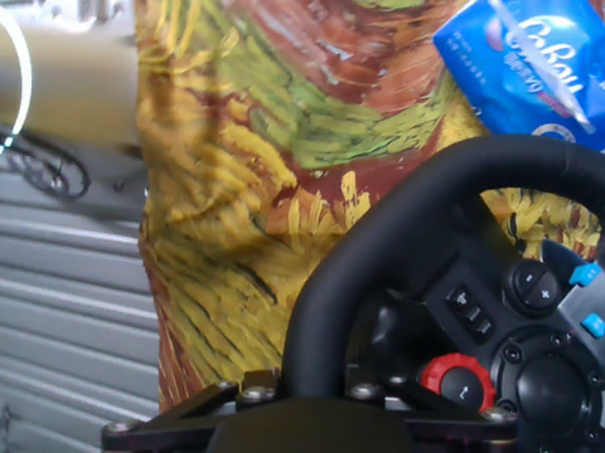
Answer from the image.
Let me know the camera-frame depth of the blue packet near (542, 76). 37.7 cm
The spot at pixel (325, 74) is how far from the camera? 50.3 cm
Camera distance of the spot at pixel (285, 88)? 52.5 cm
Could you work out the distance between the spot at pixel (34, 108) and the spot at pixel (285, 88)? 21.1 cm
